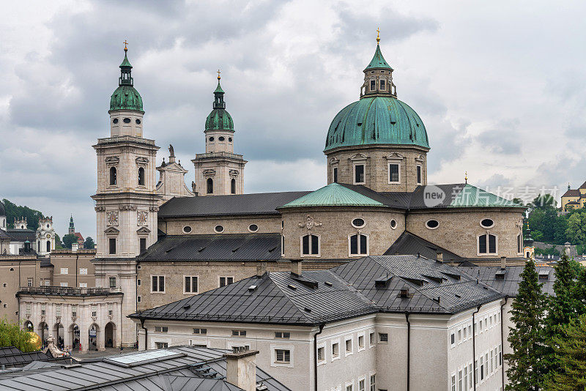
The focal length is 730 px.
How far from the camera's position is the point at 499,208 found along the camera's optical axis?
230 feet

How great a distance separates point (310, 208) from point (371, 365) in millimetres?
27464

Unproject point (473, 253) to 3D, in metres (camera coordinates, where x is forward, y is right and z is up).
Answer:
(70.56, 17.44, -5.63)

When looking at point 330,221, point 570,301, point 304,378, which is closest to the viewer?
point 304,378

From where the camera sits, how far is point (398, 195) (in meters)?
75.8

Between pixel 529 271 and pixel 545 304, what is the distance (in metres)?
2.20

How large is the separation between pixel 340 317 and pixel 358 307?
3.18 metres

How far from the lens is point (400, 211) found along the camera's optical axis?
72750 mm

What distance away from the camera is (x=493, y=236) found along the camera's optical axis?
70438 mm

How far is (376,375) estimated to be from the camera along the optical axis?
4212 centimetres

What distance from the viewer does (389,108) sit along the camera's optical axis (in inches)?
3095

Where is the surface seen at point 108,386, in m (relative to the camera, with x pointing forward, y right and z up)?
(22.55, -5.69, -5.89)

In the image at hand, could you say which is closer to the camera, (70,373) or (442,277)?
(70,373)

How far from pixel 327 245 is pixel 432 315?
88.4 feet

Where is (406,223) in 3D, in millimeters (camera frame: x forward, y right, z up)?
(74375, 11524, -2872)

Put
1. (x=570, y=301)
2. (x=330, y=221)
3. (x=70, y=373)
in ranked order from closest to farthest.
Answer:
(x=70, y=373)
(x=570, y=301)
(x=330, y=221)

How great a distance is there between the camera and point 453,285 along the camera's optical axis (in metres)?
49.7

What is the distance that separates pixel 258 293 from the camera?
40.1m

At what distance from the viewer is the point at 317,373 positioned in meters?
36.1

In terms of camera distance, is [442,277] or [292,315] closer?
[292,315]

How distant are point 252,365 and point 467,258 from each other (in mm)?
48282

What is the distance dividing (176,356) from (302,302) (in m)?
12.3

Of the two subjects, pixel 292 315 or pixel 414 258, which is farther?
pixel 414 258
